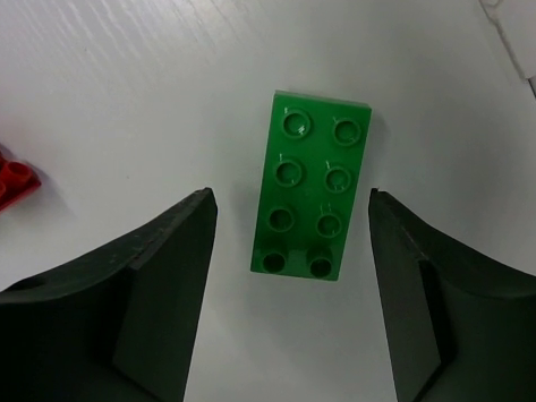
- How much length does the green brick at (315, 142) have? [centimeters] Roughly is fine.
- 6 centimeters
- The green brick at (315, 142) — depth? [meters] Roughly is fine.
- 0.14 meters
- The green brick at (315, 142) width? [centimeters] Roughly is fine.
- 3 centimeters
